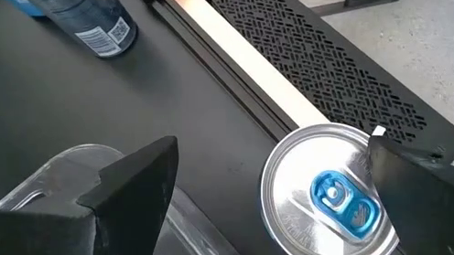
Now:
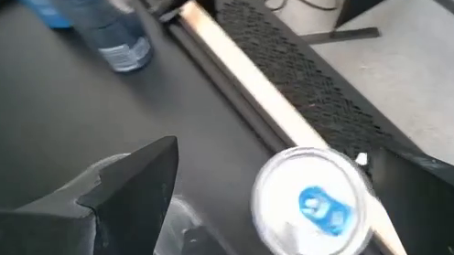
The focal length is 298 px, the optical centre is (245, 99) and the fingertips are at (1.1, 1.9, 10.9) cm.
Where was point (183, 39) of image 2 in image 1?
[169, 17]
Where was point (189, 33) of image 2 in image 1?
[174, 10]
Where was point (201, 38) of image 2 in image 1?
[189, 15]
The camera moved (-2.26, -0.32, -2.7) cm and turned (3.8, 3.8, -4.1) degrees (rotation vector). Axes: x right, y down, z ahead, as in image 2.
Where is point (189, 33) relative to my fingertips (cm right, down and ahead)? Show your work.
Match in image 1: (174, 10)
Lens distortion: small
Without the rotation = (174, 10) rotated by (-3.8, -3.8, 4.1) degrees = (160, 24)
Parallax in x = 160 - 189 = -29 px
Pixels from centre = 160 - 245 = -85 px
Depth = (focal length × move right - pixels from centre × move ahead) / parallax = (298 × (-2.26) - (-85) × (-2.7)) / (-29) = (-673.48 - 229.5) / (-29) = -902.98 / (-29) = 31.1 cm
Right of the camera = (x - centre x) × depth / focal length = (189 - 245) × 31.1 / 298 = -5.8 cm
Down from the camera = (y - centre y) × depth / focal length = (33 - 99) × 31.1 / 298 = -6.9 cm
From the fingertips = (right, down, depth) - fingertips = (-5.8, -6.9, 31.1) - (1.1, 1.9, 10.9) = (-6.9, -8.8, 20.2) cm
Between the fingers? no
